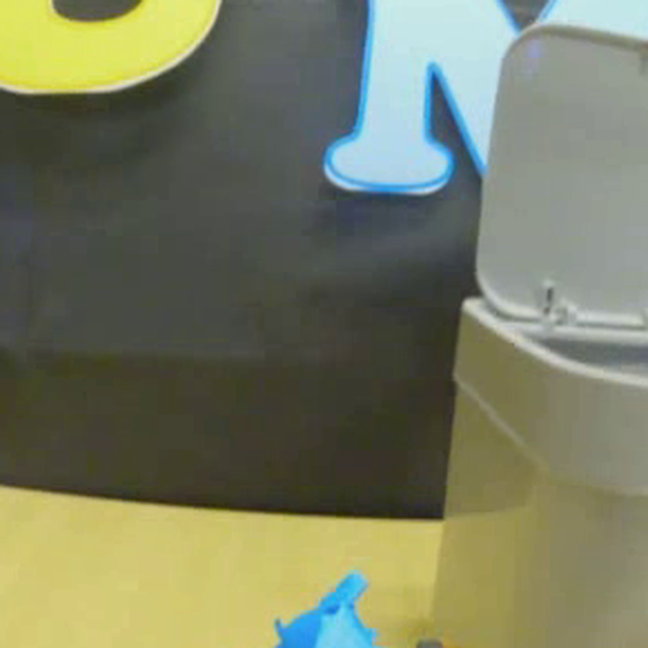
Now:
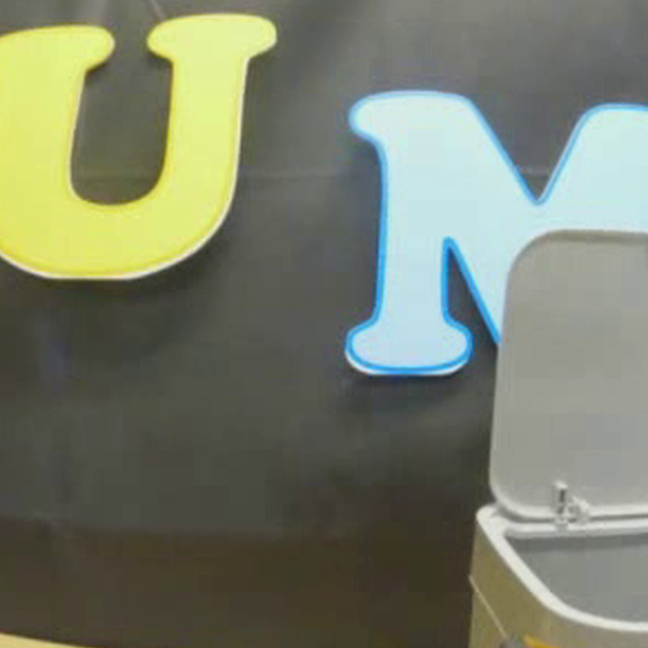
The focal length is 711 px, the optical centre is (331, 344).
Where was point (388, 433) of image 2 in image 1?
[367, 252]
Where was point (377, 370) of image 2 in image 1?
[357, 187]
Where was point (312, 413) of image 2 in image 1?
[290, 232]
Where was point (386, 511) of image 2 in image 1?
[362, 333]
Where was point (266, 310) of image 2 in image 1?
[244, 132]
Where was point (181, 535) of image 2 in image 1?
[147, 362]
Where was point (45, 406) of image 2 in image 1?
[14, 229]
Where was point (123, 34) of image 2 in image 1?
out of view
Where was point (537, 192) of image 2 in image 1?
[524, 32]
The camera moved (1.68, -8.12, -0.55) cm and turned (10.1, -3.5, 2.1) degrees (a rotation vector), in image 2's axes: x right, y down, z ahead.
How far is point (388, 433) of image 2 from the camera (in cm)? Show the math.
Same point in image 1: (367, 252)
Lens distortion: too large to triangulate
Depth by eye ≈ 75.5 cm
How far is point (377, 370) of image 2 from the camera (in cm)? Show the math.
Same point in image 1: (357, 187)
Lens distortion: too large to triangulate
Depth by eye ≈ 74.6 cm
